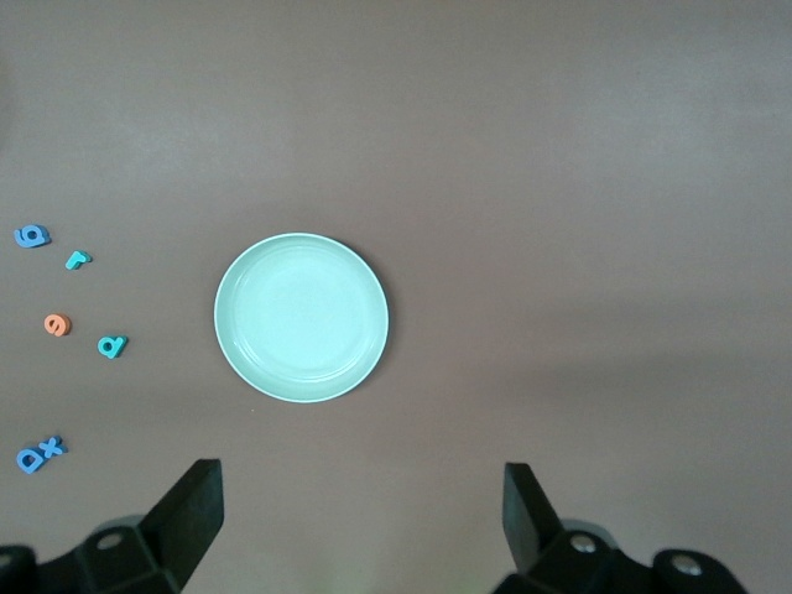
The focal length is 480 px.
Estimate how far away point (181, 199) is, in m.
0.55
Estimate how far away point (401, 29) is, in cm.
50.6
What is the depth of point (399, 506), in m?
0.61
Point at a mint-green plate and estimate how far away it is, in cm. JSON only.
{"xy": [301, 306], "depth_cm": 56.3}
